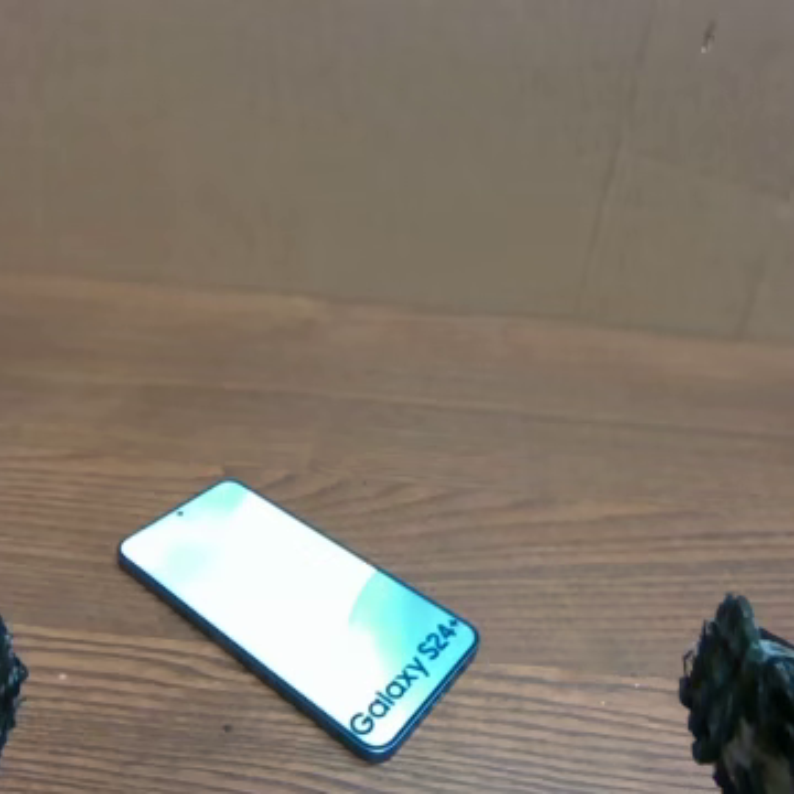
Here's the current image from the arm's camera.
<question>How far is it, along the gripper's heading, from the fingertips to the phone located at column 301, row 614? Roughly is fine.</question>
<answer>about 6 inches</answer>
<question>Does the phone located at column 301, row 614 lie left or right of the jaws?</question>
<answer>left</answer>
